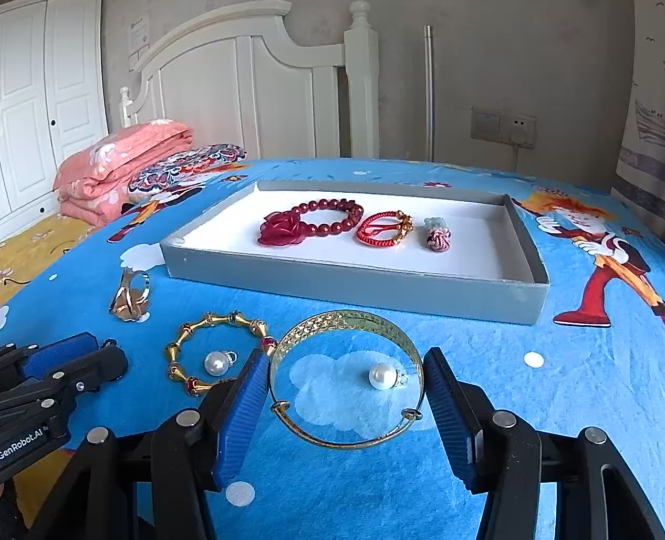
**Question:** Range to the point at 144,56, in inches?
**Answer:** 45 inches.

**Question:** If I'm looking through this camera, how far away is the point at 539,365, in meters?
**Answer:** 0.15 meters.

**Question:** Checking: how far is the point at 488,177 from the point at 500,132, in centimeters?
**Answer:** 37 centimeters.

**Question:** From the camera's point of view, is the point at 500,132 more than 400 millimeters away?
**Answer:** Yes.

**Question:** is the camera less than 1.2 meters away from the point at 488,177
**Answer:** Yes.

